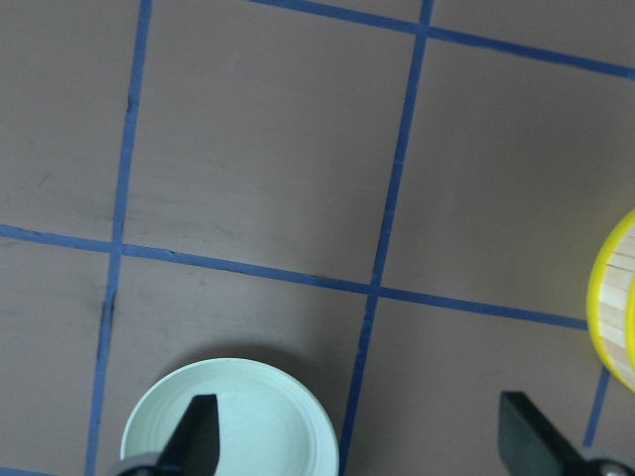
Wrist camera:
- Aligning with the plate at column 276, row 428. Lateral correction? Vertical correction?
- 2.2 inches left and 6.1 inches down, then it's aligned.
- The plate at column 276, row 428: how far in front of the fingers, along the direction the hand points?
- About 10.6 inches along the axis.
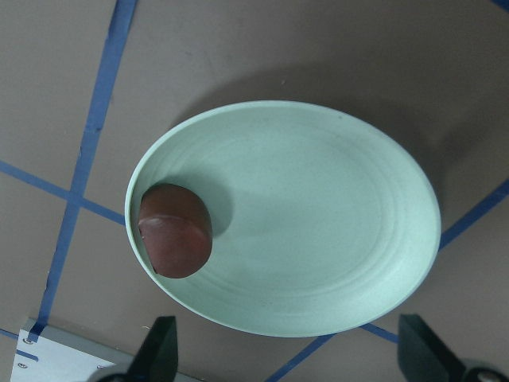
- Aligning with the plate at column 324, row 210. Lateral correction? Vertical correction?
- 1.3 inches right and 1.4 inches up, then it's aligned.
- The plate at column 324, row 210: how far in front of the fingers, along the direction the hand points?
- About 3.6 inches along the axis.
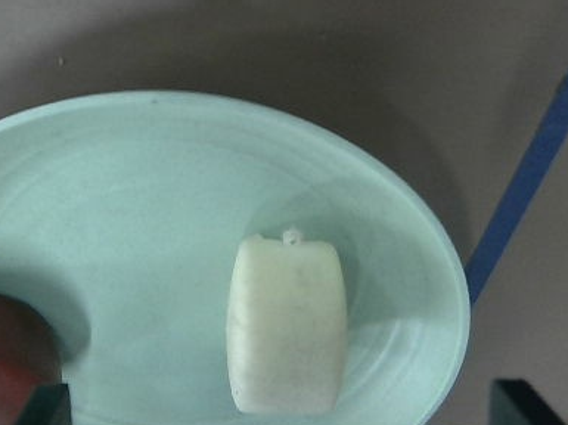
- Aligning with the plate at column 105, row 208. Lateral correction? Vertical correction?
- 2.0 inches left and 1.3 inches up, then it's aligned.
- The plate at column 105, row 208: how far in front of the fingers, along the direction the hand points?
- About 2.7 inches along the axis.
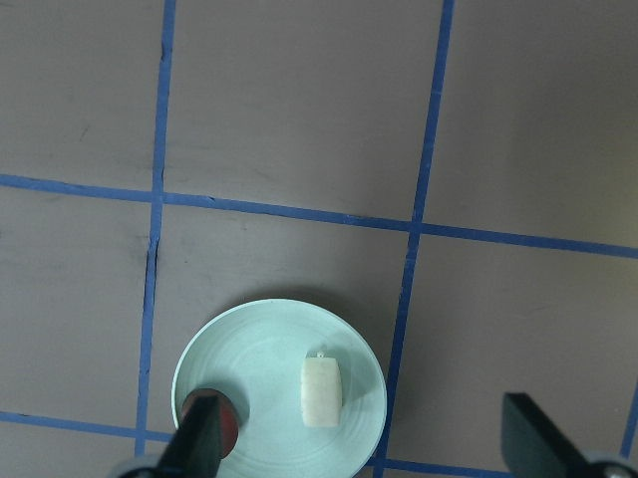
- The plate at column 246, row 354: how far in front of the fingers, along the direction the hand points?
- About 11.0 inches along the axis.
